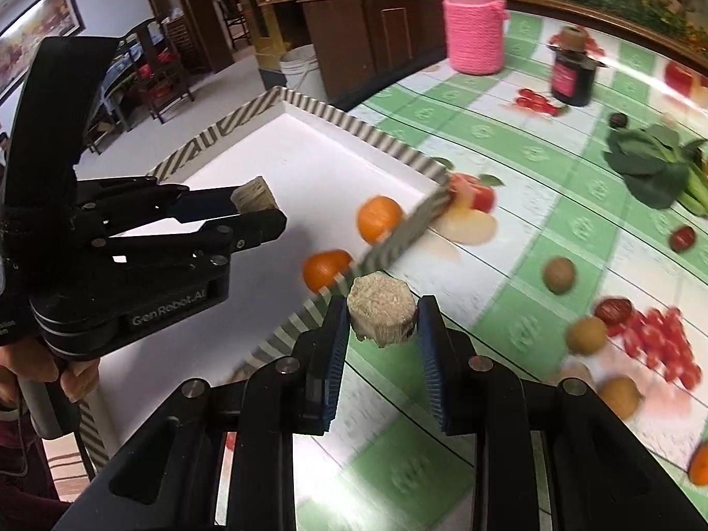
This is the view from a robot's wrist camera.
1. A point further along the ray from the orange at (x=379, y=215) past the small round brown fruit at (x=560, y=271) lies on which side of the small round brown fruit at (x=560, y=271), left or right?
right
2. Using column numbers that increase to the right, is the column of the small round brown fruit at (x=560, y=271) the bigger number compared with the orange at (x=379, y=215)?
yes
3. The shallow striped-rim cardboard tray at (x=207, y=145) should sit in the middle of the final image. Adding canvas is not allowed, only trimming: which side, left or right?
right
